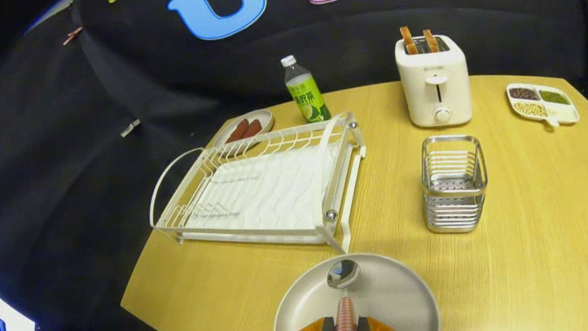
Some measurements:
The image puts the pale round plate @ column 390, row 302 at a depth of 25.3 cm.
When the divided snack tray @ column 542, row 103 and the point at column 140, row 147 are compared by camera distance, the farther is the point at column 140, row 147.
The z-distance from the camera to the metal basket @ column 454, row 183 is 33.5 cm.
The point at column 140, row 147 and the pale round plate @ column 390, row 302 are 113.8 cm apart.
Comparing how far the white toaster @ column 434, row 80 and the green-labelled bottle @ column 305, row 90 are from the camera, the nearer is the white toaster.
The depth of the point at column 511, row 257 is 21.8 cm.
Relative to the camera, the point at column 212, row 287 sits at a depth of 41.5 cm.
